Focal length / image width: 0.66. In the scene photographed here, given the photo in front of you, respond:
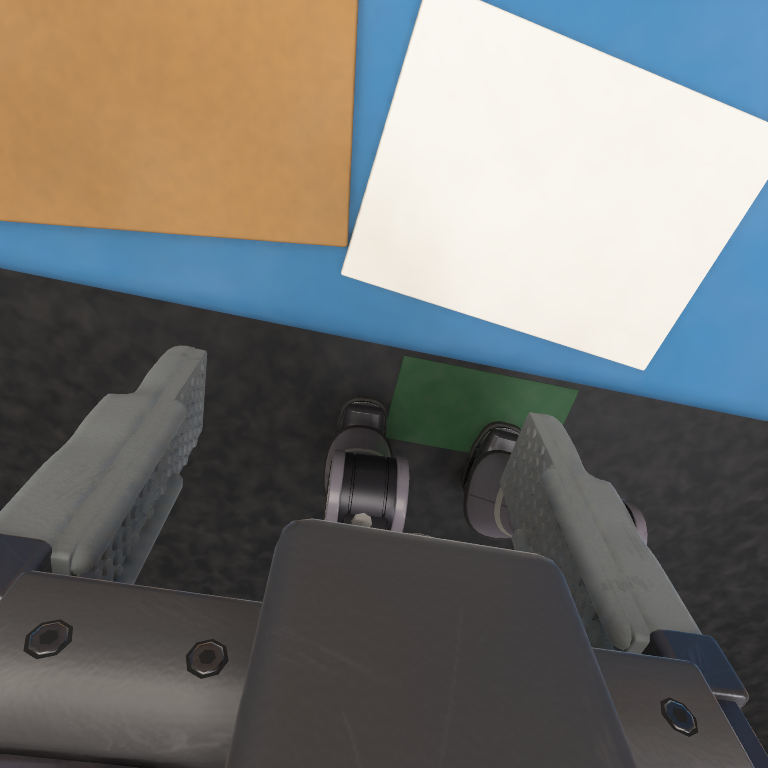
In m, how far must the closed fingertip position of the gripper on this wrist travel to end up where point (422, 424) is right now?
0.951

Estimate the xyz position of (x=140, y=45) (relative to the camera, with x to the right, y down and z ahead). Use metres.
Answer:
(-0.079, -0.110, 0.169)

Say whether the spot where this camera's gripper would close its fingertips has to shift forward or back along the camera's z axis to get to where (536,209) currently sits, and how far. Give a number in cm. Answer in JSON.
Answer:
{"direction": "forward", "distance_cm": 3.8}

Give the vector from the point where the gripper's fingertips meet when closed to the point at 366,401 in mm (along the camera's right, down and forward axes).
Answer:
(-30, 24, 899)

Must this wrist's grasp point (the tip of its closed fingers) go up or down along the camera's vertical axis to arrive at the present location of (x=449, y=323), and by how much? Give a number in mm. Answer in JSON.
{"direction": "up", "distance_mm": 37}

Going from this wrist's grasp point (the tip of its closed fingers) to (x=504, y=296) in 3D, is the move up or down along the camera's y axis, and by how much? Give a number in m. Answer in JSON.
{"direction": "up", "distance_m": 0.047}

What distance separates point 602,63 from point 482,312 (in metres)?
0.094

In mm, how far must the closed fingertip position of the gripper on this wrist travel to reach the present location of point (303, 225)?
85

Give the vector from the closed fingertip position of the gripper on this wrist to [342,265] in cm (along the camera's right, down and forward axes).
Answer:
(-1.1, -5.8, 5.0)

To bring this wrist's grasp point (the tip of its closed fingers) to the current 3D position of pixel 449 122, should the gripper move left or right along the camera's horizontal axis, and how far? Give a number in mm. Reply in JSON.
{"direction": "right", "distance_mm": 29}

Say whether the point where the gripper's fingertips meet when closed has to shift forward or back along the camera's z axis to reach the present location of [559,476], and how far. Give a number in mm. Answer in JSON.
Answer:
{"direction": "back", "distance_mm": 28}

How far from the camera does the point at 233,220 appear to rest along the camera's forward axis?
0.644ft

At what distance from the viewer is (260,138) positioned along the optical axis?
18.3 cm

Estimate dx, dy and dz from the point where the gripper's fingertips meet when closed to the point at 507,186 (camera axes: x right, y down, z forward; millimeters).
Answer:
(52, -84, 34)

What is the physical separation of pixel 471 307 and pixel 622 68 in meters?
0.095

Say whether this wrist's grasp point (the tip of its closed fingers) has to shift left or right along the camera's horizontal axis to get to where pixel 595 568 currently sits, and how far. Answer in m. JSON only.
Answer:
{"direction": "right", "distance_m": 0.049}

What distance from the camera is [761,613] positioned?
55.62 inches

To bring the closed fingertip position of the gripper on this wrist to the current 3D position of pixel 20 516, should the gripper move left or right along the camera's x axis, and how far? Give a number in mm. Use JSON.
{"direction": "left", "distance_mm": 53}

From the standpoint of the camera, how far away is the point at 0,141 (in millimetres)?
183

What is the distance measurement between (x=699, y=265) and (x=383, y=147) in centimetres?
13.3
